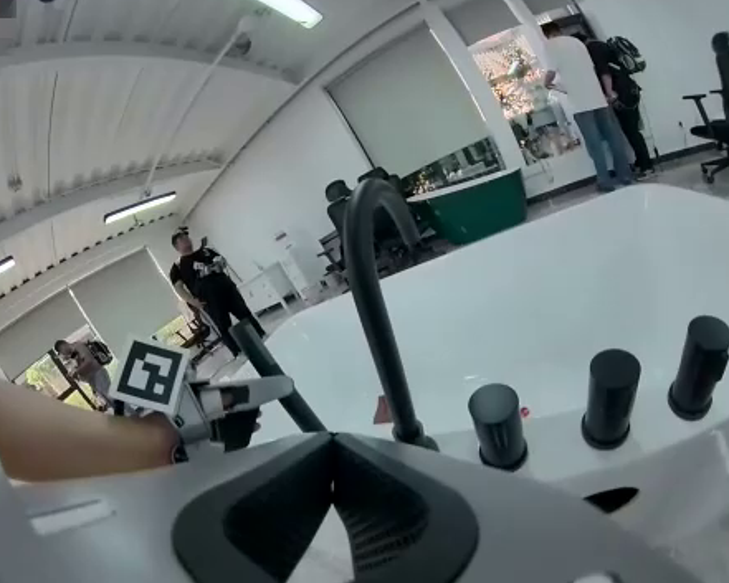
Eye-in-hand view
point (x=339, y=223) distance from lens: 229.1 cm
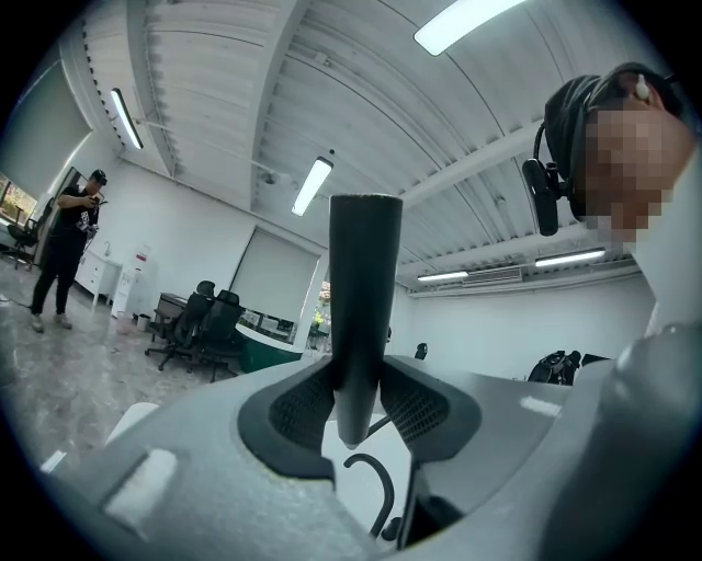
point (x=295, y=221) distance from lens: 312.0 cm
